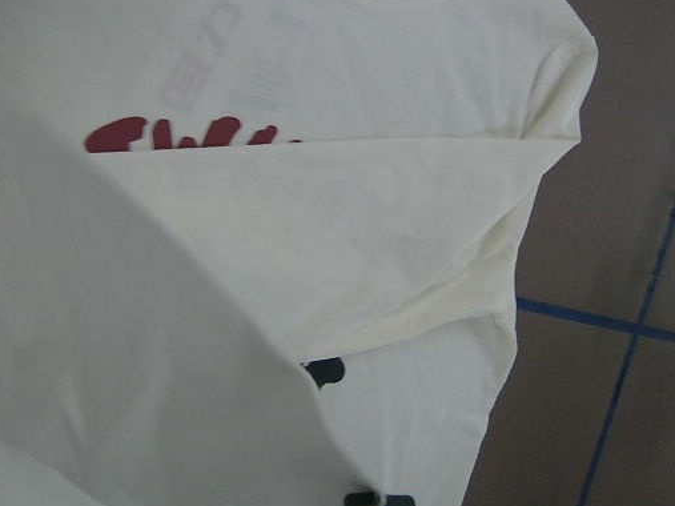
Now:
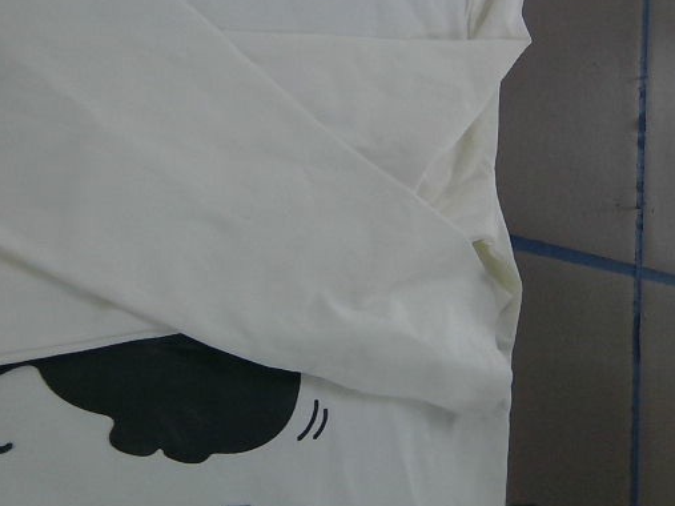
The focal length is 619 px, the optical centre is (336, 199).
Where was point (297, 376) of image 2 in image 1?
hidden
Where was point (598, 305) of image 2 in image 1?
[590, 356]
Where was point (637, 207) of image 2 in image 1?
[653, 272]
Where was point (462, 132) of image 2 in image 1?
[496, 222]
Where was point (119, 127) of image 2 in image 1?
[217, 225]
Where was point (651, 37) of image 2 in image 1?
out of view
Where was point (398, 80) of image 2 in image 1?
[449, 176]
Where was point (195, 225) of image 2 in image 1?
[263, 298]
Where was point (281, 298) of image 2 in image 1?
[319, 353]
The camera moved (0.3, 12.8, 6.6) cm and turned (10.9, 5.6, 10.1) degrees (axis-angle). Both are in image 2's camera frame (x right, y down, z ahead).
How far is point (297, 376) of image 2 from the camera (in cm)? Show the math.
Same point in image 1: hidden, so can't triangulate
Depth ~ 31.9 cm
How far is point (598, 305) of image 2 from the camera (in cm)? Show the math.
Same point in image 1: (590, 356)
Lens distortion: small
With the camera's turn undone = (590, 356) rotated by (-10.9, -5.6, -10.1) degrees = (569, 436)
Shift in y = 436 - 305 = 131 px
Pixels from centre = 436 - 199 = 237 px
Depth = (focal length * move down - pixels from centre * move ahead) / shift = (619 * 12.8 - 237 * 6.6) / 131 = (7923.2 - 1564.2) / 131 = 6359 / 131 = 48.5 cm
